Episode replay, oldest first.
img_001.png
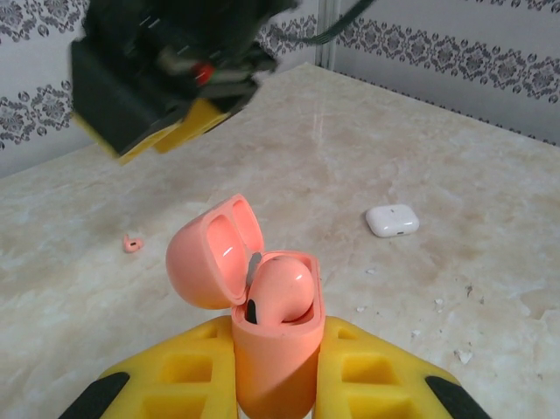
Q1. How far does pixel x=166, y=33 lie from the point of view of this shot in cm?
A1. 14.8 centimeters

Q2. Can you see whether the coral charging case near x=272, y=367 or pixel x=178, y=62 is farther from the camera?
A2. pixel x=178, y=62

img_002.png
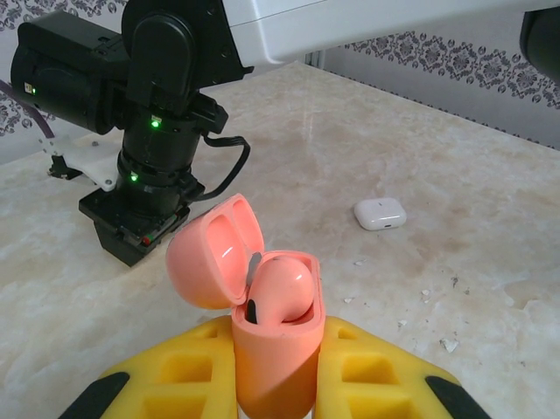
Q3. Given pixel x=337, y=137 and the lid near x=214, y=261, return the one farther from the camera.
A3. pixel x=337, y=137

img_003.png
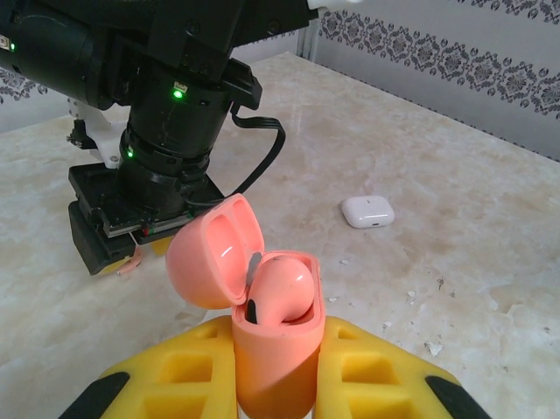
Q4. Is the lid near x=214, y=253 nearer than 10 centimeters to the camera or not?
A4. yes

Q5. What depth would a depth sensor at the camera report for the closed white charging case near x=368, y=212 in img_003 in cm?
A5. 40.2 centimeters

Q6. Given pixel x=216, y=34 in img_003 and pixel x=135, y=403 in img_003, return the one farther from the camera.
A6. pixel x=216, y=34 in img_003

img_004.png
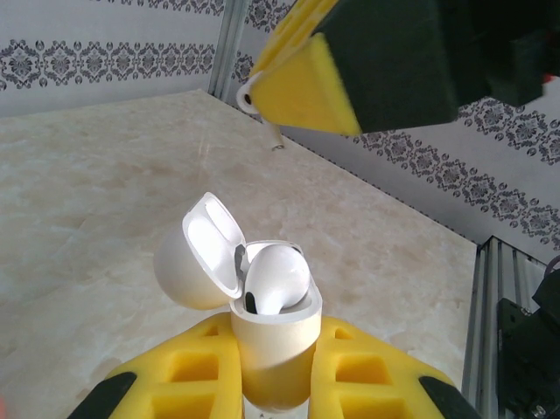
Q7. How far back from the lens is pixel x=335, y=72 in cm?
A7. 10.3 centimeters

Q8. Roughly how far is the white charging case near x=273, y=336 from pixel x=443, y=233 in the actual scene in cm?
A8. 65.9 centimeters

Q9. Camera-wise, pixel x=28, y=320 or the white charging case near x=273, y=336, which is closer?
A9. the white charging case near x=273, y=336

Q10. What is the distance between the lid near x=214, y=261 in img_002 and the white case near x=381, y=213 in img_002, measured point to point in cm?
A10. 37.2 centimeters

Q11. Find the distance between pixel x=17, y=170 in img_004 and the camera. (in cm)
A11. 42.8 centimeters

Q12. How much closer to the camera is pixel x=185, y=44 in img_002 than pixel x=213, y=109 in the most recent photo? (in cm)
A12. 59.0 centimeters

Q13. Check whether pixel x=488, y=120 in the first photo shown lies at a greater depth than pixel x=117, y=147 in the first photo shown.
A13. yes

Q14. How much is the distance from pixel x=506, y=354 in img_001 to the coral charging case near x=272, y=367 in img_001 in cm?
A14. 33.0 centimeters

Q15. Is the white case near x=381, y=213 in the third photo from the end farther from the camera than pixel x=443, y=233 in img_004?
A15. no

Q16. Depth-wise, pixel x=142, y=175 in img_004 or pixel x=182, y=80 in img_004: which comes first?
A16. pixel x=142, y=175 in img_004

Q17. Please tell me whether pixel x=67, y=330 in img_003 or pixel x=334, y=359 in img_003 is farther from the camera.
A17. pixel x=67, y=330 in img_003

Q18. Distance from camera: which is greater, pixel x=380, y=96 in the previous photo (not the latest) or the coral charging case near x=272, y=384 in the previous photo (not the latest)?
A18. pixel x=380, y=96 in the previous photo (not the latest)

